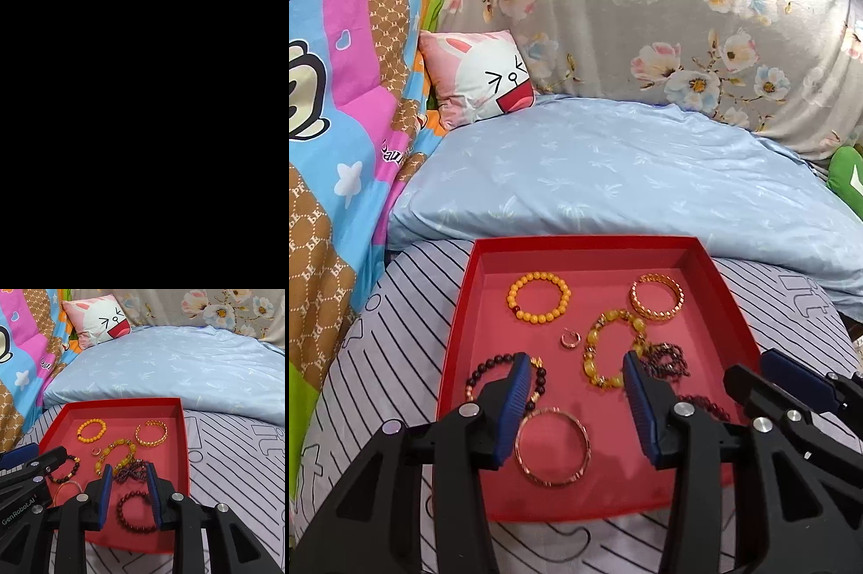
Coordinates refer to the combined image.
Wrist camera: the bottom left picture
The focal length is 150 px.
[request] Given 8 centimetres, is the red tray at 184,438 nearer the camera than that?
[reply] no
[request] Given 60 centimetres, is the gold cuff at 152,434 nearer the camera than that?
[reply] yes
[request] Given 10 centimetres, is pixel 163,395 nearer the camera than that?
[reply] no
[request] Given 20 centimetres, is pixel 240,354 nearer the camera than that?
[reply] no
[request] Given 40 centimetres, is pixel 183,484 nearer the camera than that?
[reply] yes
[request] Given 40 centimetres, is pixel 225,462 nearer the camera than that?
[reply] yes
